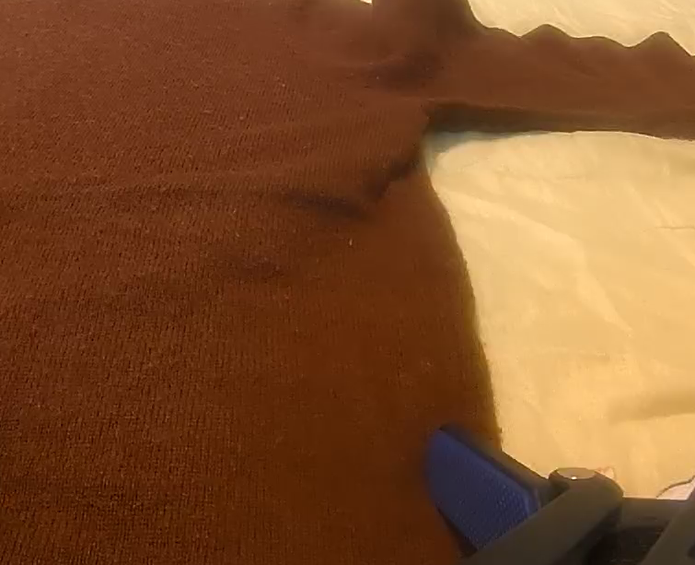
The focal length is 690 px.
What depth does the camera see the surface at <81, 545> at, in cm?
12.0 centimeters
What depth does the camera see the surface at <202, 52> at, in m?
0.296 meters
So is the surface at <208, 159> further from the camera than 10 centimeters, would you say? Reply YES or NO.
YES
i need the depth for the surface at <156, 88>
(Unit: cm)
26.2 centimeters
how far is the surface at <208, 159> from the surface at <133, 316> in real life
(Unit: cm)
7.6 centimeters
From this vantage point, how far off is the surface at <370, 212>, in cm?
21.4 centimeters
